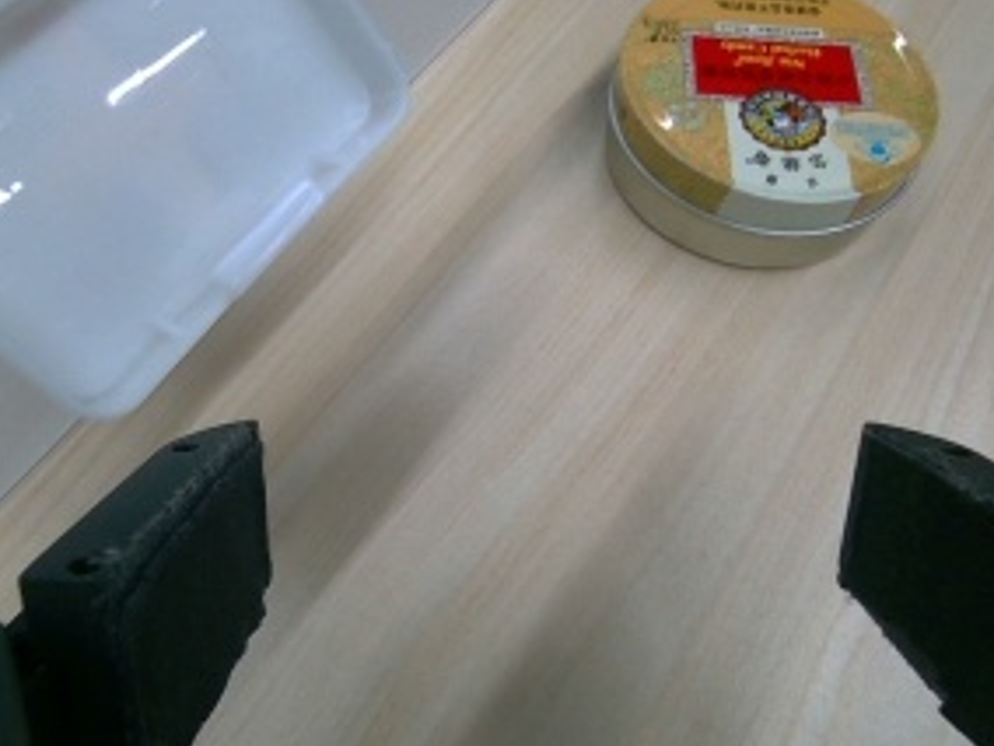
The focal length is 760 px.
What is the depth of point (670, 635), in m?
0.141
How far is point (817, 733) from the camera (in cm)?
13.5
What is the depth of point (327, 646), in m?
0.138
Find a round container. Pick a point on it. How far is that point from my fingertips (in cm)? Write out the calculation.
Where the fingertips would meet: at (555, 467), depth ≈ 11.4 cm
Round container: at (771, 92), depth ≈ 16.3 cm
Ahead = object depth − fingertip depth = 16.3 − 11.4 = 4.9 cm
Right of the fingertips ≈ 5.1 cm
Down from the fingertips ≈ -7.7 cm
Distance = √(ahead² + right² + down²) = √(4.9² + 5.1² + (-7.7)²) = 10.5 cm
